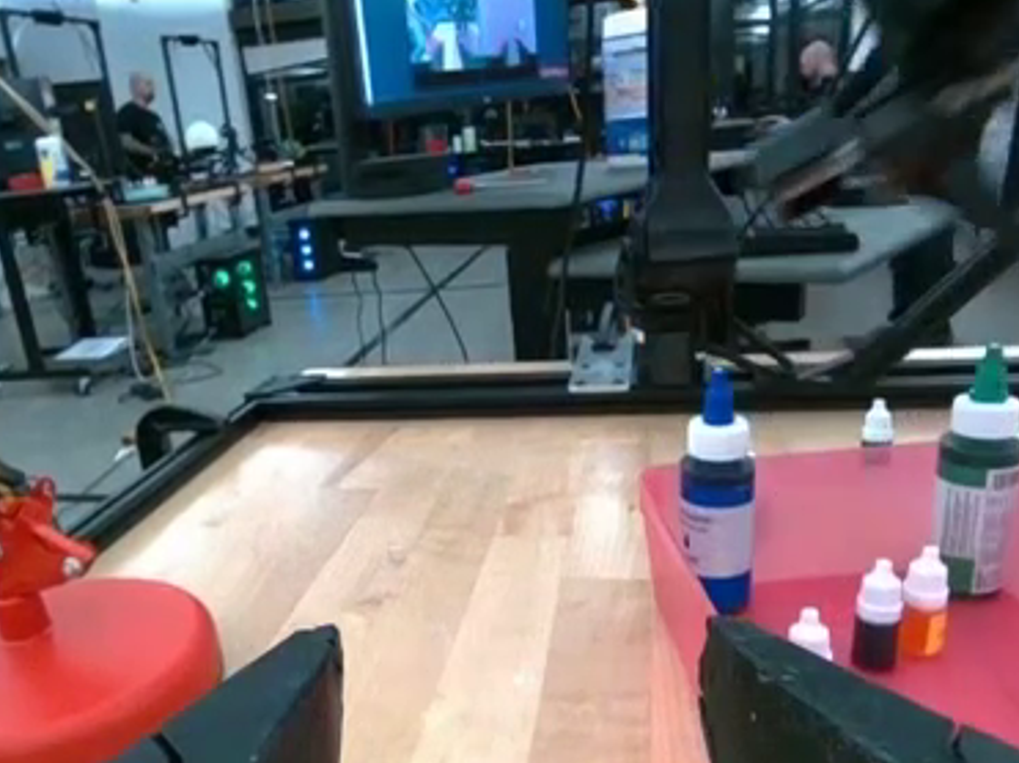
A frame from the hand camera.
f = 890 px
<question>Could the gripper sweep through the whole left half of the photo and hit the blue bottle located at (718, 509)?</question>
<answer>no</answer>
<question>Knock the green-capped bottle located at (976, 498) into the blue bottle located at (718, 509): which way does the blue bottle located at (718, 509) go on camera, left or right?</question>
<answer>left</answer>
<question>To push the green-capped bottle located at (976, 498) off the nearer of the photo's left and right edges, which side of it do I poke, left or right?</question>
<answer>left</answer>
